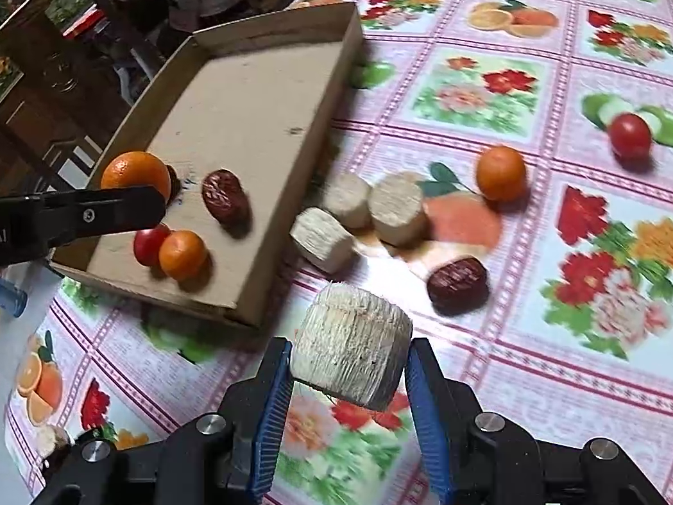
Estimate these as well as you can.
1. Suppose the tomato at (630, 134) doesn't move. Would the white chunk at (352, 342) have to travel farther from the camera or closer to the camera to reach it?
farther
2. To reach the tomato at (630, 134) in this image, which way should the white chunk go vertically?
up
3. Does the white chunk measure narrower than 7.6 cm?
yep
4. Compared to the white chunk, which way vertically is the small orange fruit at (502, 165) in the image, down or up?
up
